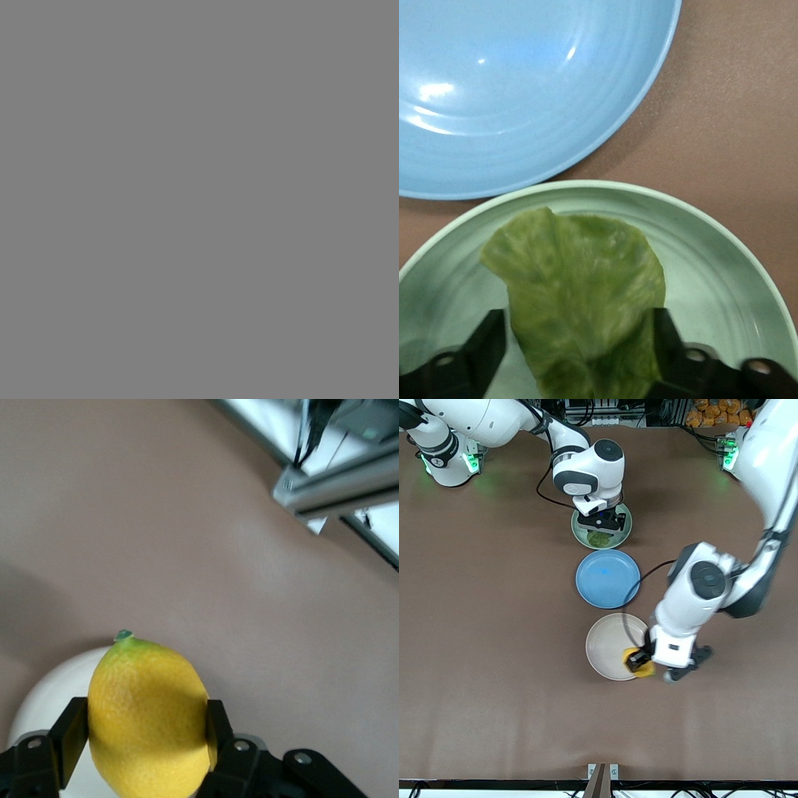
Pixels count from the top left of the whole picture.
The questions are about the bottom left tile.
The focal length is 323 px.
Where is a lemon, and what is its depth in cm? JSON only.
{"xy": [148, 715], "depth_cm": 13.0}
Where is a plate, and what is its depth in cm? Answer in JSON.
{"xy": [44, 707], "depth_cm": 29.8}
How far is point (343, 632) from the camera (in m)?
0.416
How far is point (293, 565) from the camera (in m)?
0.387
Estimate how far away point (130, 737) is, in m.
0.129
